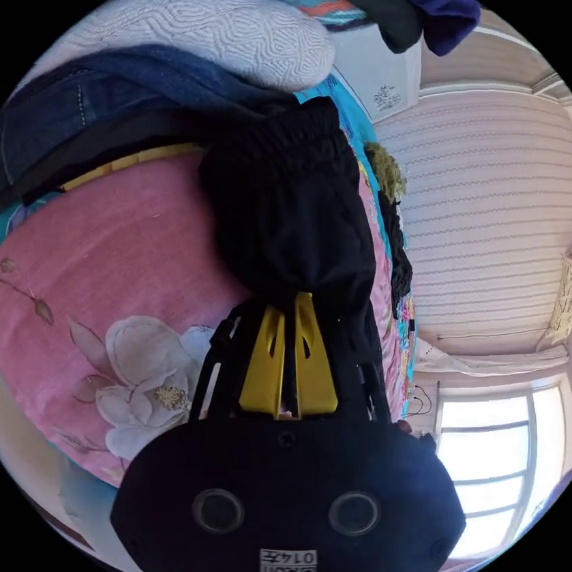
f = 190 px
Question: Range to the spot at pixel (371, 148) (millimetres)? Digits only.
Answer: 825

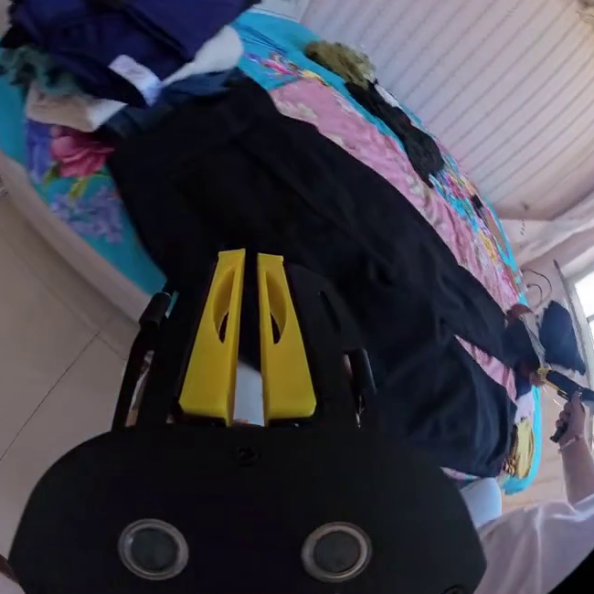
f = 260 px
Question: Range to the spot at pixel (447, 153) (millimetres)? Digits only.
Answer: 1643

